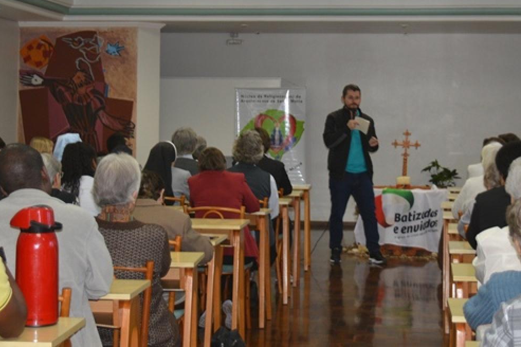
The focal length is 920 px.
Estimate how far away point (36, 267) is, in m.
2.752
